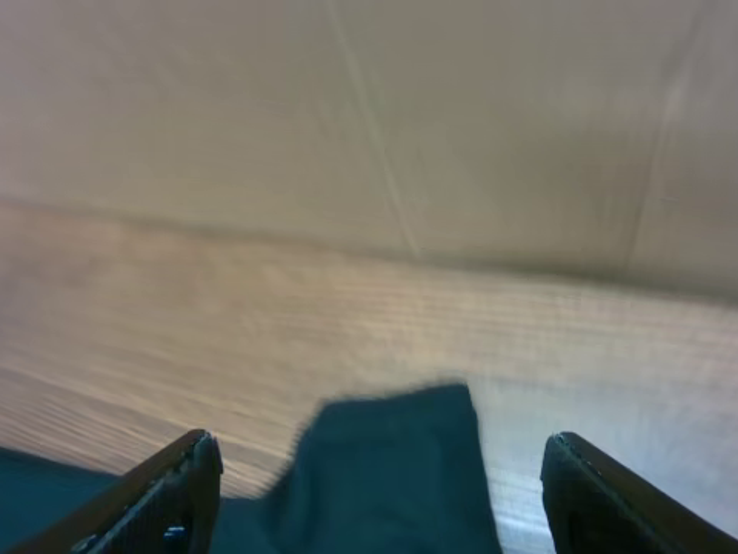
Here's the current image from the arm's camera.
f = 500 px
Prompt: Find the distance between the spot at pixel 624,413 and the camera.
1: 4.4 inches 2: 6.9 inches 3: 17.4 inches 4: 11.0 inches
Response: 4

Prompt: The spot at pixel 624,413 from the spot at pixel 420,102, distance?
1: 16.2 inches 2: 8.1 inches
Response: 2

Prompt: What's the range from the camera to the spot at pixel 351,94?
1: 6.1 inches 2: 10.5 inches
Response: 2

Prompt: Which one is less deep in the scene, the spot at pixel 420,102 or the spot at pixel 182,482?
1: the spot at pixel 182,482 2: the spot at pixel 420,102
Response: 1

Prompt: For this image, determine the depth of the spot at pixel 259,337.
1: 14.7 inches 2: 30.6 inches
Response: 1

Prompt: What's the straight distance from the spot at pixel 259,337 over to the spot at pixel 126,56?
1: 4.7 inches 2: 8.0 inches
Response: 2

